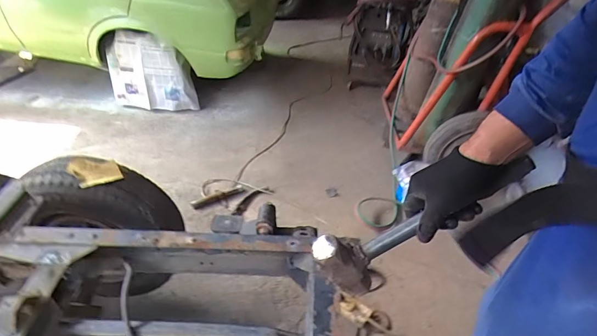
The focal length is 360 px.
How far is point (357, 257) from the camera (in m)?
0.54
